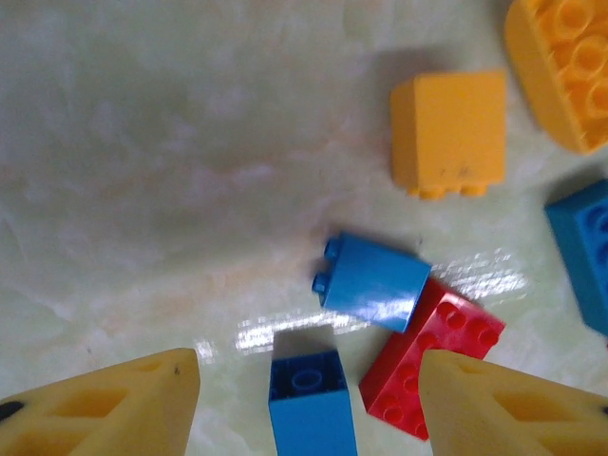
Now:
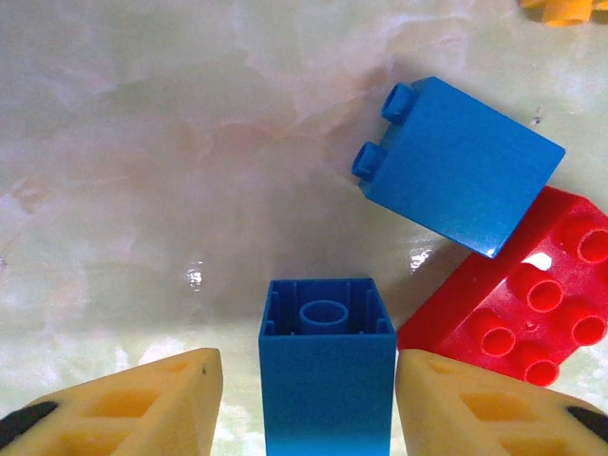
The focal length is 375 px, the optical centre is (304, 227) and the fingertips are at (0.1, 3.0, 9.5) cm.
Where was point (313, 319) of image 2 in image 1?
[300, 385]
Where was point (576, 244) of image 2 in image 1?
[446, 321]
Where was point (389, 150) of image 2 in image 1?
[331, 276]
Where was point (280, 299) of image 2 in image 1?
[279, 373]
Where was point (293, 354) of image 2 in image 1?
[290, 411]
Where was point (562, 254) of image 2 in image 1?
[442, 325]
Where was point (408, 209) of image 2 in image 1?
[350, 309]
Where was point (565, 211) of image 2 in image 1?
[438, 301]
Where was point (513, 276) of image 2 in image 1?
[416, 343]
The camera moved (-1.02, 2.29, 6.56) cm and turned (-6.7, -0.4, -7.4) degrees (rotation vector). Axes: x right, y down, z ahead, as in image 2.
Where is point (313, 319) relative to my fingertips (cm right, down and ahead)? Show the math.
Same point in image 1: (300, 385)
Lens distortion: small
Without the rotation = (300, 385) rotated by (6.7, 0.4, 7.4) degrees = (286, 334)
Parallax in x = 286 - 313 = -27 px
Pixels from centre = 286 - 304 = -18 px
Depth = (focal length * move right - pixels from centre * move ahead) / parallax = (375 * (-1.02) - (-18) * 6.56) / (-27) = (-382.5 - (-118.08)) / (-27) = -264.42 / (-27) = 9.8 cm
Right of the camera = (x - centre x) * depth / focal length = (313 - 304) * 9.8 / 375 = 0.2 cm
Down from the camera = (y - centre y) * depth / focal length = (319 - 227) * 9.8 / 375 = 2.4 cm
From the fingertips = (right, down, depth) - fingertips = (0.2, 2.4, 9.8) - (0.1, 3.0, 9.5) = (0.1, -0.6, 0.3) cm
Between the fingers? maybe
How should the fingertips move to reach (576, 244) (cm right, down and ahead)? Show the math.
Same point in image 1: (446, 321)
Lens distortion: small
Without the rotation = (446, 321) rotated by (6.7, 0.4, 7.4) degrees = (435, 293)
Parallax in x = 435 - 576 = -141 px
Pixels from centre = 435 - 304 = 131 px
Depth = (focal length * move right - pixels from centre * move ahead) / parallax = (375 * (-1.02) - 131 * 6.56) / (-141) = (-382.5 - 859.36) / (-141) = -1241.86 / (-141) = 8.8 cm
Right of the camera = (x - centre x) * depth / focal length = (576 - 304) * 8.8 / 375 = 6.4 cm
Down from the camera = (y - centre y) * depth / focal length = (244 - 227) * 8.8 / 375 = 0.4 cm
From the fingertips = (right, down, depth) - fingertips = (6.4, 0.4, 8.8) - (0.1, 3.0, 9.5) = (6.3, -2.6, -0.7) cm
Between the fingers? no
